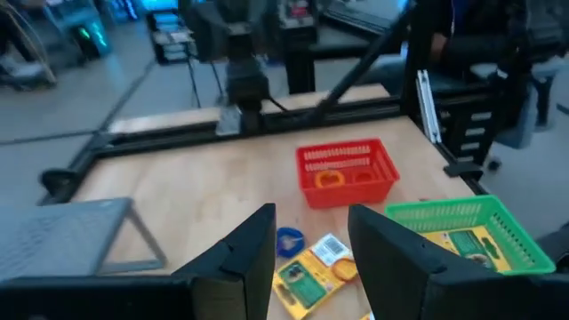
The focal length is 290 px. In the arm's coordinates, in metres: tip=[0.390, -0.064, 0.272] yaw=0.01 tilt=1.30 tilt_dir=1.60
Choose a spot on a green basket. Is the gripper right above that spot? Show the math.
Green basket: at (425, 217)
Spot straight below the gripper: below the picture
Error right in the picture ≈ 0.159 m
Error up in the picture ≈ 0.199 m
Picture right, in the arm's axes = (cos(yaw), sin(yaw)) = (cos(0.01), sin(0.01)) = (1.000, 0.010)
Picture up, in the arm's axes = (-sin(yaw), cos(yaw)) = (-0.010, 1.000)
Move = error right · picture right + error up · picture up = 0.159 · (1.000, 0.010) + 0.199 · (-0.010, 1.000) = (0.157, 0.201) m
New position = tip + move = (0.390, -0.064) + (0.157, 0.201) = (0.547, 0.137) m
Length of the move = √(0.157² + 0.201²) = 0.255 m
Lined up (within 0.02 m)? 0.255 ≥ 0.02, so no
